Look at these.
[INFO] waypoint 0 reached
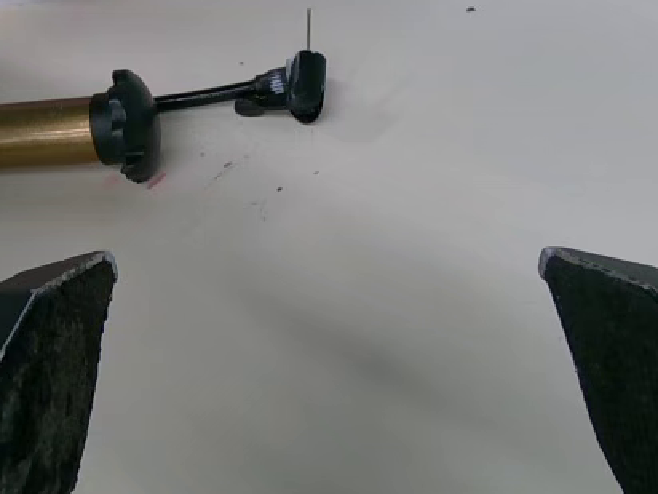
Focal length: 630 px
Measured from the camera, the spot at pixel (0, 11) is 37 cm away.
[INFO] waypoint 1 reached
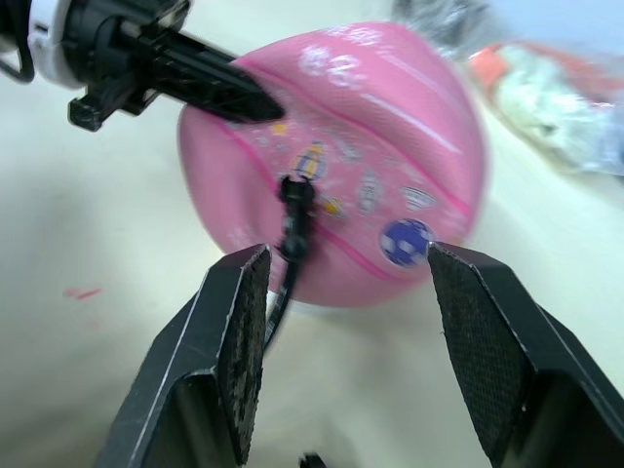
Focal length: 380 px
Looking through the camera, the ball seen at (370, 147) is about 18 cm away.
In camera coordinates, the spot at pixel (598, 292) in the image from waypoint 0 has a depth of 9 cm.
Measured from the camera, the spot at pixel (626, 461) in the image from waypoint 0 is 8 cm away.
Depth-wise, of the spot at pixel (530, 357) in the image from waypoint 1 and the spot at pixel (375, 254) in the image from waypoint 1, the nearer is the spot at pixel (530, 357) in the image from waypoint 1.
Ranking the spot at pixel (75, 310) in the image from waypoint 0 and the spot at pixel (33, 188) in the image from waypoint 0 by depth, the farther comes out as the spot at pixel (33, 188) in the image from waypoint 0.
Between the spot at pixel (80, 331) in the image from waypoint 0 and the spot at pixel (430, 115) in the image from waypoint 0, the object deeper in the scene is the spot at pixel (430, 115) in the image from waypoint 0.
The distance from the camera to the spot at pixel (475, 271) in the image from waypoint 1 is 7 cm.
